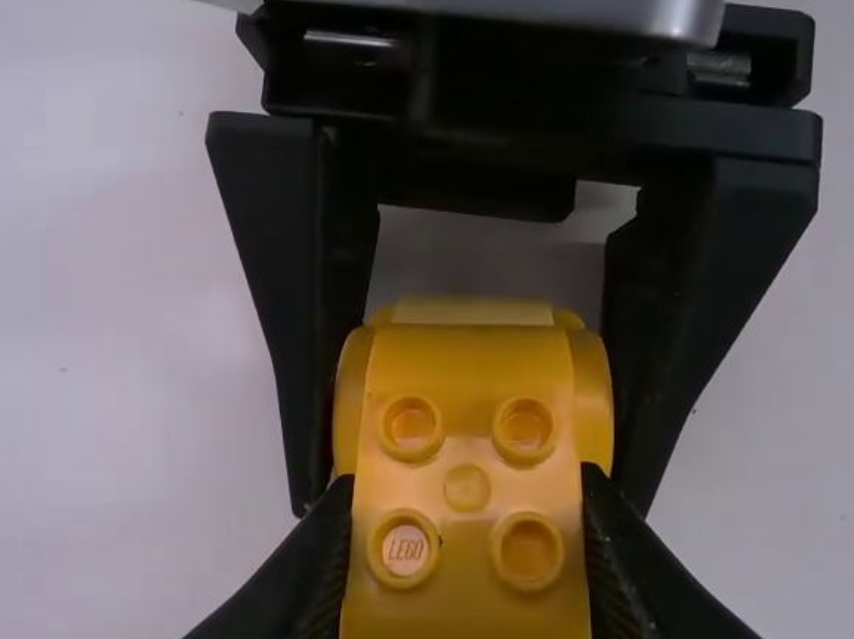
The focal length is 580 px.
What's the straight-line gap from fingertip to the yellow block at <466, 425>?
Distance from the fingertips to the yellow block at <466, 425>: 1.7 centimeters.
